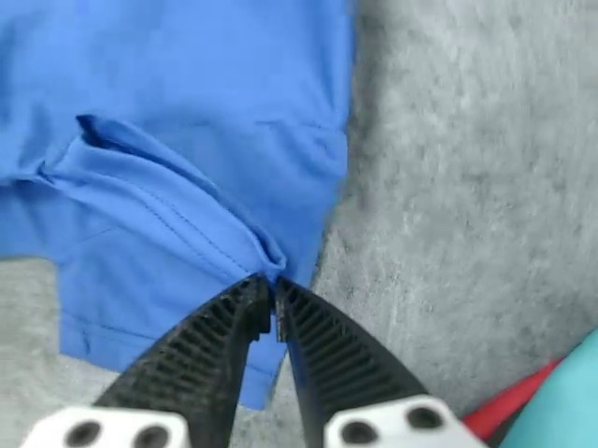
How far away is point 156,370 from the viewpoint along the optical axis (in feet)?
0.29

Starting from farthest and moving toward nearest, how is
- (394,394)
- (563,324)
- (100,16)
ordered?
(563,324) → (100,16) → (394,394)

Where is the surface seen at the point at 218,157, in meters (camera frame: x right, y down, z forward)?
(-0.036, -0.029, 0.200)

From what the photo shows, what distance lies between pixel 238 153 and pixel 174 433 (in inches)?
5.68

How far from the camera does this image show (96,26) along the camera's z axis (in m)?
0.19

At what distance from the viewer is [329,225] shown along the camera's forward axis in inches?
8.39

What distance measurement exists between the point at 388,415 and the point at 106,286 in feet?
0.53

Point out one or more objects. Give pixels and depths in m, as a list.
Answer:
- red garment [510,400]: 0.218 m

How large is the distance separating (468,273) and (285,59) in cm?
14.0

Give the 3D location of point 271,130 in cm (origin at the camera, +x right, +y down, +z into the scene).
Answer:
(-1.0, -4.1, 19.7)

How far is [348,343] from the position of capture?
9.9 centimetres

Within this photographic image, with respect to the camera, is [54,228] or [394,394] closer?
[394,394]

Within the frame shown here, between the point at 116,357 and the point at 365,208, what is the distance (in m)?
0.14

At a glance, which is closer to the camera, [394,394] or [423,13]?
[394,394]

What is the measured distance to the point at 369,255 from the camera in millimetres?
216

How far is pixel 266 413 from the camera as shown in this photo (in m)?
0.22

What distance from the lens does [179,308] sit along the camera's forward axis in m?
0.20

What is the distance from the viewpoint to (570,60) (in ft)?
0.70
